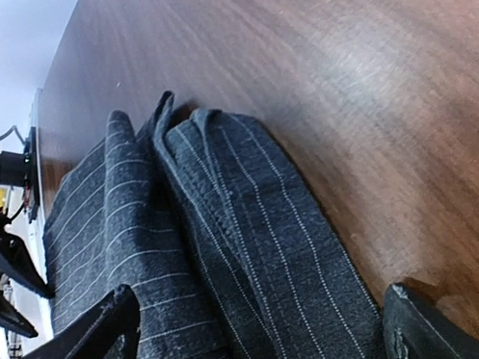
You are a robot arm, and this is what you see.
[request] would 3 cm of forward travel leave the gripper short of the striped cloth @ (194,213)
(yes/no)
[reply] yes
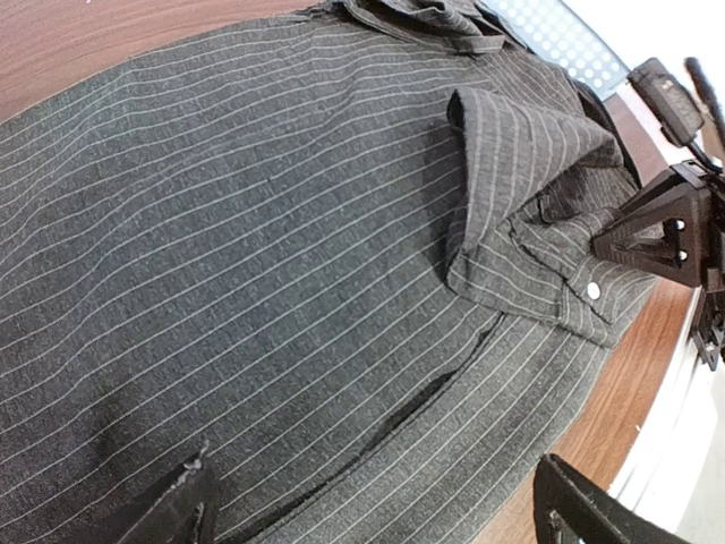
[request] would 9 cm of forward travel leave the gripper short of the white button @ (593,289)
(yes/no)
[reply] yes
